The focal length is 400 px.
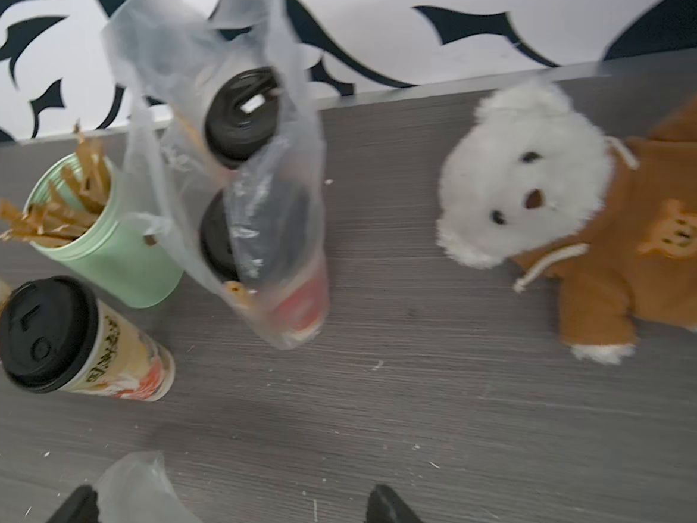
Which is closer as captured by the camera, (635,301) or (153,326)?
(635,301)

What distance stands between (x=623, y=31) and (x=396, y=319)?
376 millimetres

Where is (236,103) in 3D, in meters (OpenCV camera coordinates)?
(-0.093, -0.120, 0.319)

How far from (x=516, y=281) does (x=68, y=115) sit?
67.2 centimetres

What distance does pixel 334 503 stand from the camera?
1.190ft

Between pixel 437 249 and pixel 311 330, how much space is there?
0.154m

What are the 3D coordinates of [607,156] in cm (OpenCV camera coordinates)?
(18.4, -7.3, 36.9)

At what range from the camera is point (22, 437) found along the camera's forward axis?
0.395 metres

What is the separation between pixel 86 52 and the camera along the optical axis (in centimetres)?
48.6

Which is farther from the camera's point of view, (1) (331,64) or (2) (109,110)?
(2) (109,110)

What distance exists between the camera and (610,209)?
362mm

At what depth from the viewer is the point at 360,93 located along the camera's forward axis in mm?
573

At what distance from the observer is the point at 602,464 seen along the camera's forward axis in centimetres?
37.0

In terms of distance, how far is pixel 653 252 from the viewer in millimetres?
360

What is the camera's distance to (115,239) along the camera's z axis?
1.120ft

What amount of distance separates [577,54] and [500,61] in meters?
0.075

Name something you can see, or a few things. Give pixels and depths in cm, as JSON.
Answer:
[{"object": "brown hoodie", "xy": [641, 196], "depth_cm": 35.9}]

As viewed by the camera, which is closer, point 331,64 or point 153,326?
point 153,326
